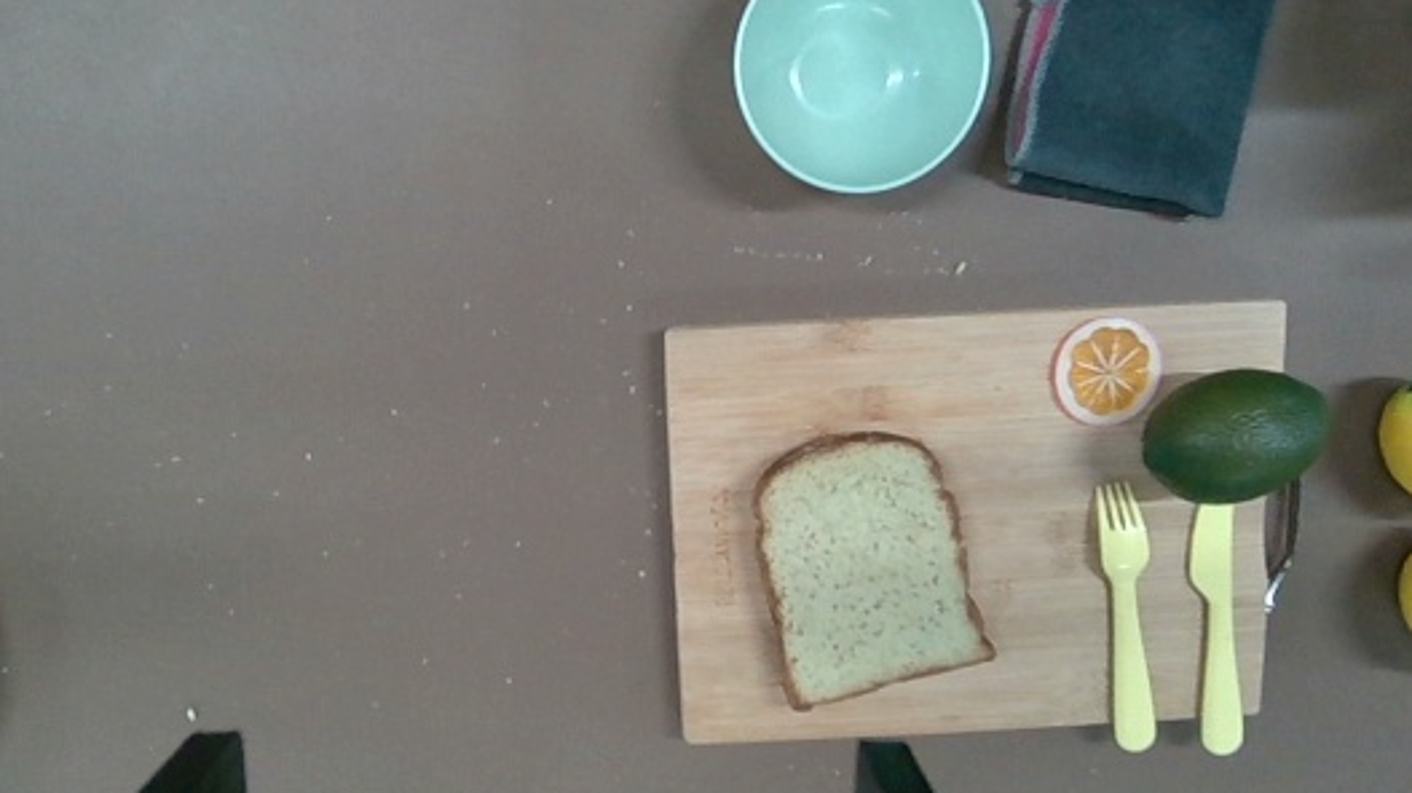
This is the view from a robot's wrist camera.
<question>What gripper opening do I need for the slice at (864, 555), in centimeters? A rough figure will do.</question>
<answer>Around 11 cm across.</answer>
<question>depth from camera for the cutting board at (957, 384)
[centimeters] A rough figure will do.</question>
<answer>Roughly 55 cm.</answer>
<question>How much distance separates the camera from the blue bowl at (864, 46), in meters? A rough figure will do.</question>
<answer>The blue bowl at (864, 46) sits about 0.52 m away.</answer>
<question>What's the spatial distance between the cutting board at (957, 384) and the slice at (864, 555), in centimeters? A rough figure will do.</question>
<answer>Somewhere around 10 cm.</answer>
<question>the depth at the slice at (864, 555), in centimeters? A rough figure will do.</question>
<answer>The slice at (864, 555) sits about 55 cm away.</answer>
